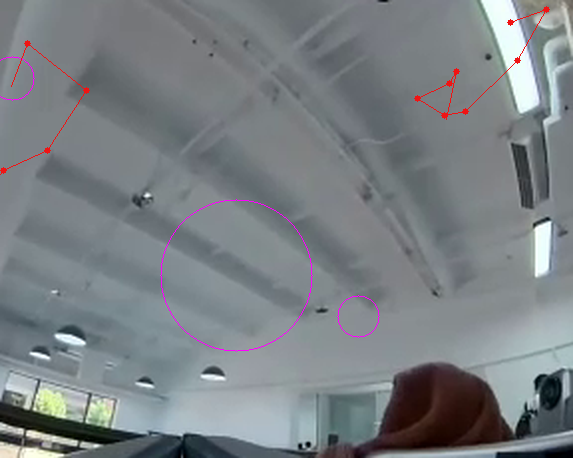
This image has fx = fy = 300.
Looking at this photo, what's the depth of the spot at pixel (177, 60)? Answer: 2.46 meters
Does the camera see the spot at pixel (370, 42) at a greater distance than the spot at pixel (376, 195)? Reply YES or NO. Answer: NO
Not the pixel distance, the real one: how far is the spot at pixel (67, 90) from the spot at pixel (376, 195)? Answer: 3.36 meters
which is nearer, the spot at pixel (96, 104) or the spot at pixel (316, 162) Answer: the spot at pixel (96, 104)
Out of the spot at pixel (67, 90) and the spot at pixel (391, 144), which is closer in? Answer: the spot at pixel (67, 90)
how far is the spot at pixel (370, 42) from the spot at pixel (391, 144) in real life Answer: 1.05 meters
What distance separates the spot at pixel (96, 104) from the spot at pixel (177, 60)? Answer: 0.92 meters
